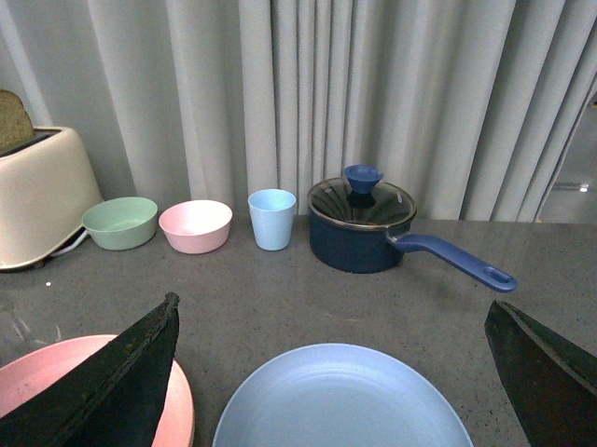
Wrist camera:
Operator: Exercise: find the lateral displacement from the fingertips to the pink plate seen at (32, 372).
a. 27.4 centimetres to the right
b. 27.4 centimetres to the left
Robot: b
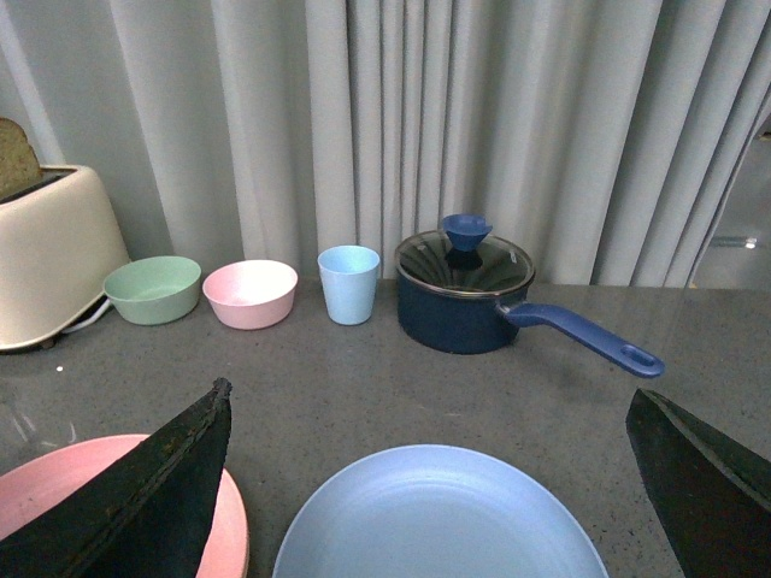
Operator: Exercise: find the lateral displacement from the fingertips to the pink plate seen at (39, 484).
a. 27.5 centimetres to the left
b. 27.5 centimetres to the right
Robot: a
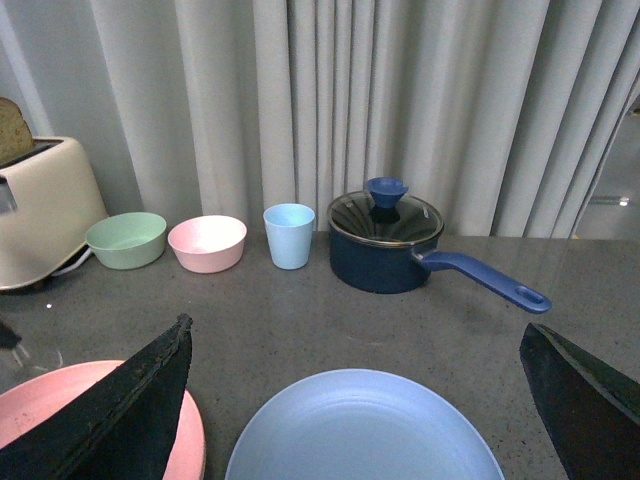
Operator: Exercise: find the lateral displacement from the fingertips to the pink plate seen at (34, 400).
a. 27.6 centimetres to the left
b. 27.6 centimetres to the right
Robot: a
